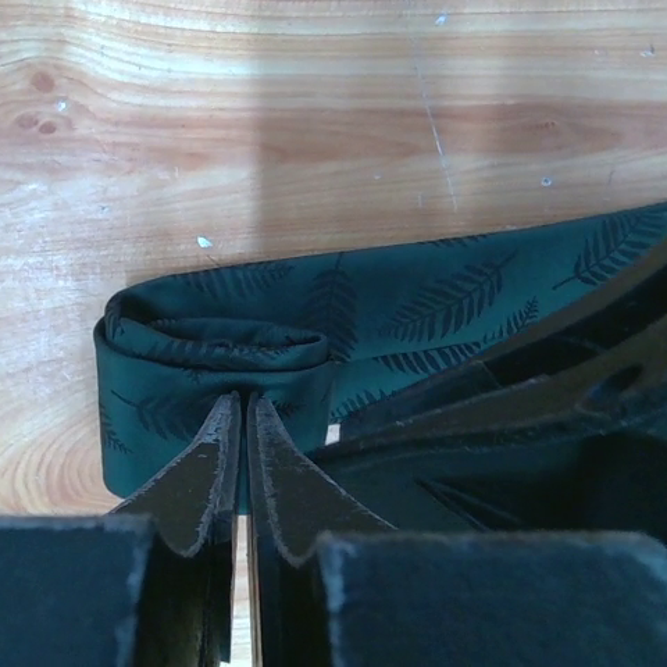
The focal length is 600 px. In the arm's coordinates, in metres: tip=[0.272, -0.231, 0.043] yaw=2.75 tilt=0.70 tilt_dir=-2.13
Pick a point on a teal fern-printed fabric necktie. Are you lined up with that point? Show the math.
Teal fern-printed fabric necktie: at (323, 330)
Spot straight below the gripper: (229, 374)
Gap right in the image ≈ 0.026 m
Gap up in the image ≈ 0.016 m
Image right, in the arm's axes = (cos(yaw), sin(yaw)) = (cos(2.75), sin(2.75)) = (-0.924, 0.382)
Image up, in the arm's axes = (-sin(yaw), cos(yaw)) = (-0.382, -0.924)
Move = gap right × image right + gap up × image up = 0.026 × (-0.924, 0.382) + 0.016 × (-0.382, -0.924) = (-0.030, -0.005) m
Target = tip + move = (0.272, -0.231) + (-0.030, -0.005) = (0.242, -0.236) m
Distance to move = √((-0.030)² + (-0.005)²) = 0.030 m
Lined up (within 0.02 m)? 0.030 ≥ 0.02, so no
